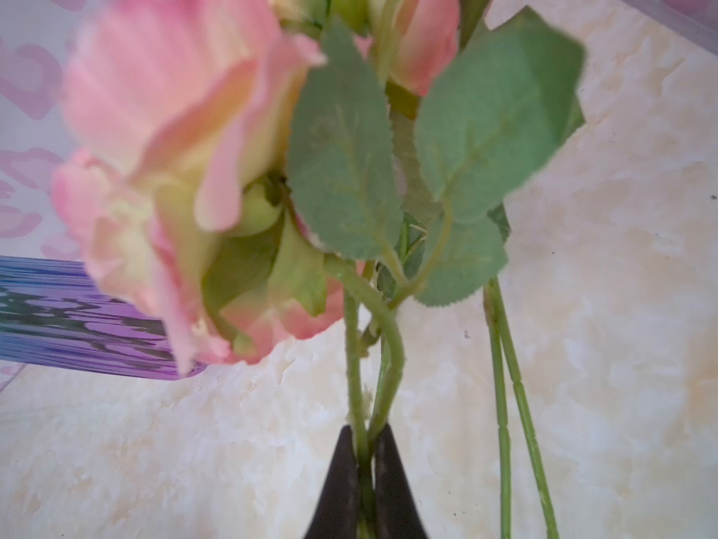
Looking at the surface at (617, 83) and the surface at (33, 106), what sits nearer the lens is the surface at (617, 83).
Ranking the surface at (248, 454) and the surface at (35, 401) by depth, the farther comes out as the surface at (35, 401).
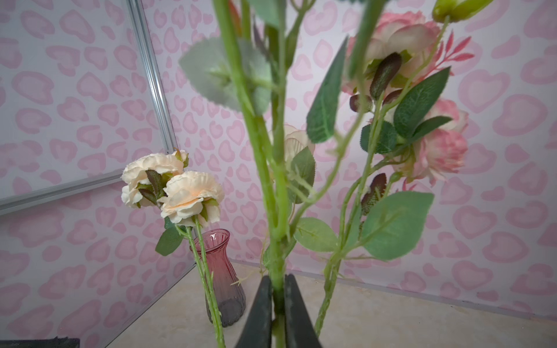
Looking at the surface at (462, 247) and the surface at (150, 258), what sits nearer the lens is the surface at (462, 247).
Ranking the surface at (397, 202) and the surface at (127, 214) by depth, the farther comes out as the surface at (127, 214).
